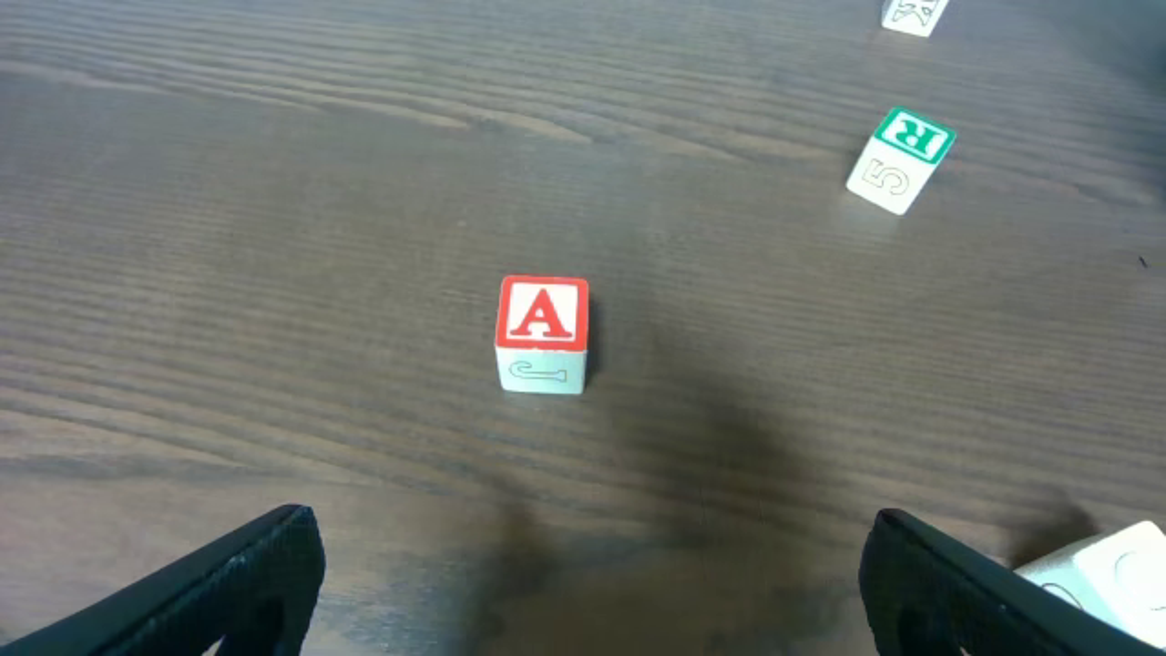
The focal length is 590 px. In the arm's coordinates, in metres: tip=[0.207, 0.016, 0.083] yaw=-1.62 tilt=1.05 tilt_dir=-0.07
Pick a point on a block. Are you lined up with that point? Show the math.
Block: at (540, 339)
Where the gripper would land if it went straight down: (567, 625)
Error right in the image: about -0.013 m
Error up in the image: about 0.079 m
Image right, in the arm's axes = (cos(yaw), sin(yaw)) = (cos(-1.62), sin(-1.62)) = (-0.049, -0.999)
Image up, in the arm's axes = (-sin(yaw), cos(yaw)) = (0.999, -0.049)
Move = error right * image right + error up * image up = -0.013 * (-0.049, -0.999) + 0.079 * (0.999, -0.049) = (0.080, 0.009) m
New position = tip + move = (0.207, 0.016) + (0.080, 0.009) = (0.287, 0.025) m
Length of the move = sqrt(0.080^2 + 0.009^2) = 0.081 m
Lined up (within 0.02 m)? 0.081 >= 0.02, so no
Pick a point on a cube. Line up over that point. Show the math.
Cube: at (1103, 573)
Where the gripper would land if it went straight down: (567, 625)
Error right in the image: about 0.145 m
Error up in the image: about 0.010 m
Image right, in the arm's axes = (cos(yaw), sin(yaw)) = (cos(-1.62), sin(-1.62)) = (-0.049, -0.999)
Image up, in the arm's axes = (-sin(yaw), cos(yaw)) = (0.999, -0.049)
Move = error right * image right + error up * image up = 0.145 * (-0.049, -0.999) + 0.010 * (0.999, -0.049) = (0.003, -0.145) m
New position = tip + move = (0.207, 0.016) + (0.003, -0.145) = (0.210, -0.129) m
Length of the move = sqrt(0.003^2 + (-0.145)^2) = 0.145 m
Lined up before moving (within 0.02 m)? 0.145 >= 0.02, so no
